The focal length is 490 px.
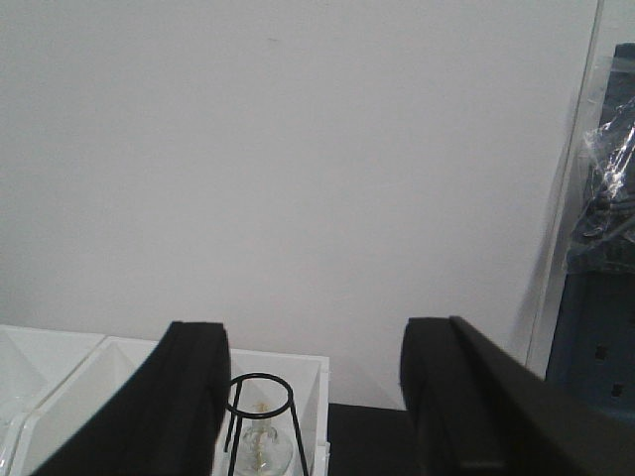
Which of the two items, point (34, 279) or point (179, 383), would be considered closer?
point (179, 383)

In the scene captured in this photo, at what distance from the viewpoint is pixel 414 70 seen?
0.629 metres

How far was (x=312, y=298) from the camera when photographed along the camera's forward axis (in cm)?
71.7

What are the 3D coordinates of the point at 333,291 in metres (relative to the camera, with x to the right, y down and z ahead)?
(0.022, 0.098, 0.712)

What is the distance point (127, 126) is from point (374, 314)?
43.8cm

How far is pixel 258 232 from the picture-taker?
69.6cm

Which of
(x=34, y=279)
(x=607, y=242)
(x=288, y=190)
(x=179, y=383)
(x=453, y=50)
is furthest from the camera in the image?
(x=34, y=279)

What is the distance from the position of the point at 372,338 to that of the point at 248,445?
24.5cm

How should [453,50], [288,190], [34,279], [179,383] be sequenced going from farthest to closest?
1. [34,279]
2. [288,190]
3. [453,50]
4. [179,383]

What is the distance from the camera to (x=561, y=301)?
0.674 m

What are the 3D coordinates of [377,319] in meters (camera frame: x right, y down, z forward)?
(0.087, 0.141, 0.719)

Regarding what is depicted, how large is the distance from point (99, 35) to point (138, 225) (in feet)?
0.850

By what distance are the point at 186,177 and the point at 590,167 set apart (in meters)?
0.523

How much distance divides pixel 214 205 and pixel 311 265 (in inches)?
6.35

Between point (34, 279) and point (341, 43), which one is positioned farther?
point (34, 279)

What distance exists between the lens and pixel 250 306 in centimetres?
72.7

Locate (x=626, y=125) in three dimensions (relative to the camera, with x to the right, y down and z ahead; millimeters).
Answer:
(369, -119, 589)

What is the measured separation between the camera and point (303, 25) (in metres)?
0.622

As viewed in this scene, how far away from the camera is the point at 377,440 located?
68.2 centimetres

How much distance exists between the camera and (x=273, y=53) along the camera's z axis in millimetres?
632

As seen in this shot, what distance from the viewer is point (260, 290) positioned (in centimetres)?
71.9

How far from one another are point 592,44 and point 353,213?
365mm

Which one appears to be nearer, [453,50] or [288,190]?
[453,50]
